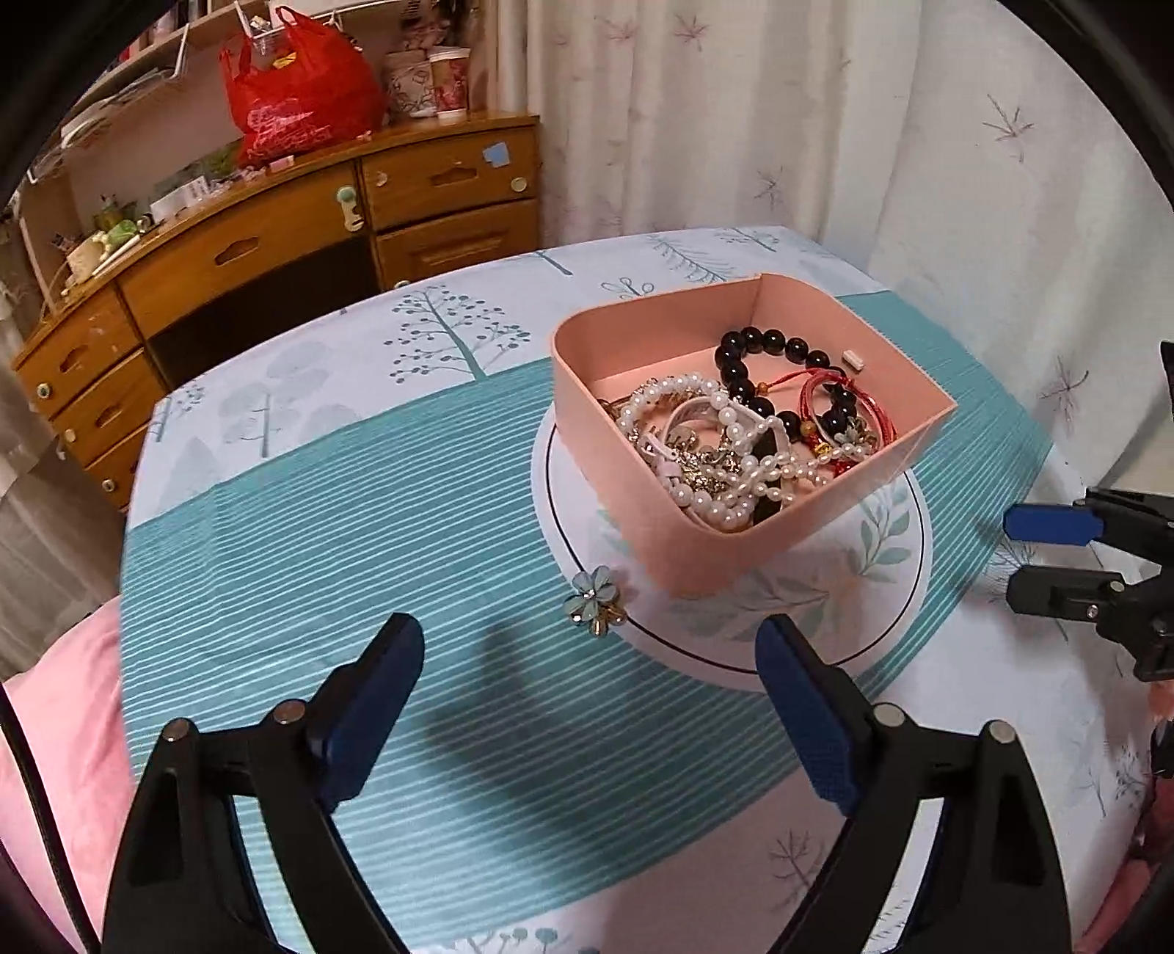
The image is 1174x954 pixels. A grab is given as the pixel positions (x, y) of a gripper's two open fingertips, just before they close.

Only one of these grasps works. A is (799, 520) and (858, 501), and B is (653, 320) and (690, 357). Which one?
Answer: B

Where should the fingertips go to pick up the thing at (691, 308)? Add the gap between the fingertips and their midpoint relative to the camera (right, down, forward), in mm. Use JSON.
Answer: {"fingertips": [[802, 481], [858, 541]], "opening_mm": 36, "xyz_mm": [104, 5, 170]}

